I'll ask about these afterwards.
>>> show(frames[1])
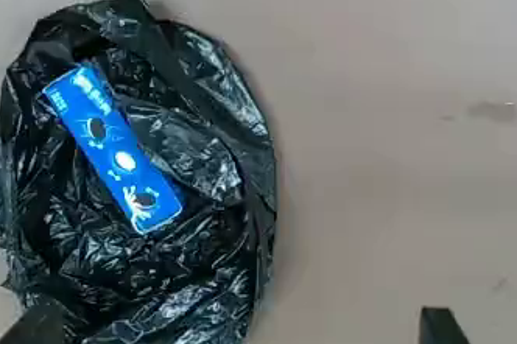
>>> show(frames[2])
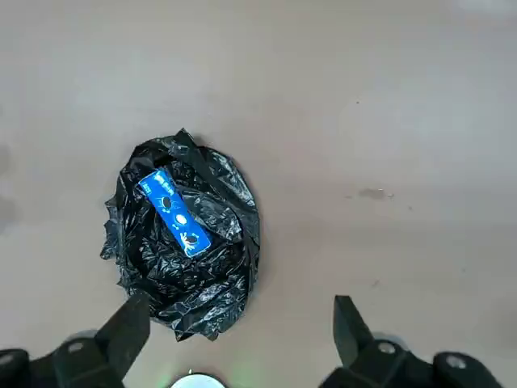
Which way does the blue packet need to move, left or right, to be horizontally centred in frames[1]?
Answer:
Right.
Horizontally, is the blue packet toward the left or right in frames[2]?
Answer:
Left.
